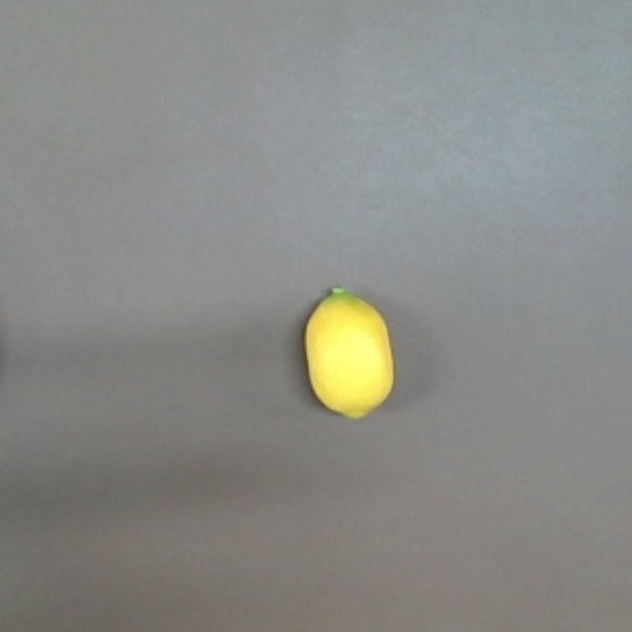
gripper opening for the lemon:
58 mm
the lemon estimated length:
91 mm
